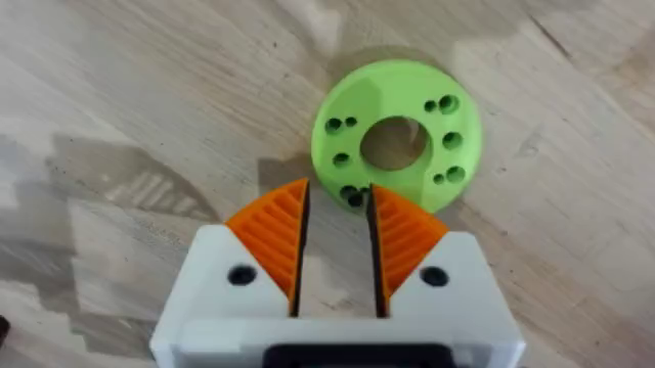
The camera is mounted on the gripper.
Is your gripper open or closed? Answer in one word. Open
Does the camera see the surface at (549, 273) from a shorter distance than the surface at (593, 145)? no
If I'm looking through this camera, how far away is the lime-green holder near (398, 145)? 0.220m
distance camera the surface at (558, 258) 0.248m
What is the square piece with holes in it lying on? It's round, not square, and it's on a wooden surface.
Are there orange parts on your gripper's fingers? Yes, both fingers have orange parts.
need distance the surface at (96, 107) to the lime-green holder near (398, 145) 0.177m
